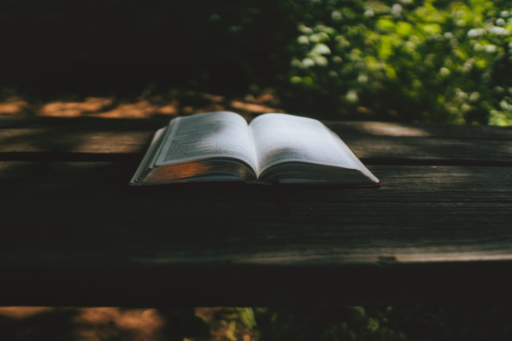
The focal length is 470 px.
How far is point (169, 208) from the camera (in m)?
0.447
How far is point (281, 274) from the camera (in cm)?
38.5
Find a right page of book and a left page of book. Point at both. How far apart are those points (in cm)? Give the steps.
Right page of book: pixel (296, 142), depth ≈ 54.4 cm
Left page of book: pixel (207, 139), depth ≈ 54.8 cm
Gap in the image plane ≈ 10.4 cm
Depth gap = 54.8 − 54.4 = 0.4 cm
Total distance = √(gap in the image plane² + depth gap²) = √(10.4² + 0.4²) = 10.4 cm
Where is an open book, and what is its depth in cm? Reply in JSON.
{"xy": [250, 152], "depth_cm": 53.7}
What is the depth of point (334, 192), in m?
0.488
